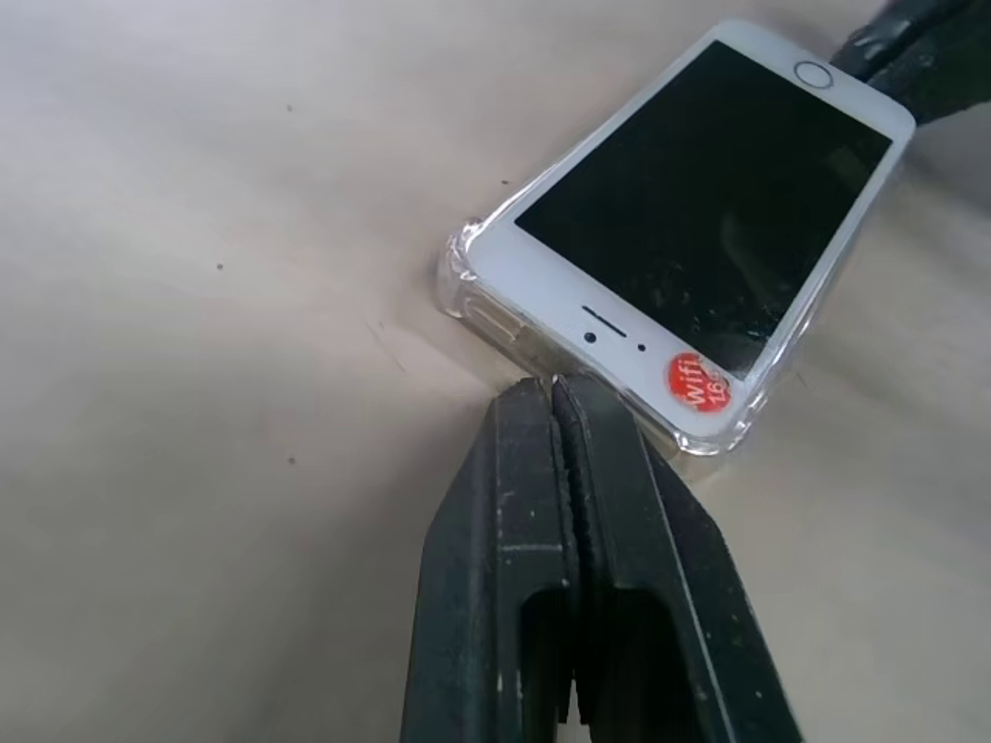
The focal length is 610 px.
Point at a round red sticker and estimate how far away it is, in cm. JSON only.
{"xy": [700, 387], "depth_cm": 10.3}
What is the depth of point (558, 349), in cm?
10.3
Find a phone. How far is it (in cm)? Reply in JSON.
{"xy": [675, 251], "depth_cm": 11.6}
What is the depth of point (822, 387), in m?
0.122
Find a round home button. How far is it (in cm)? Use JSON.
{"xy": [810, 73], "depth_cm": 14.9}
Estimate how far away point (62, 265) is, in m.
0.100
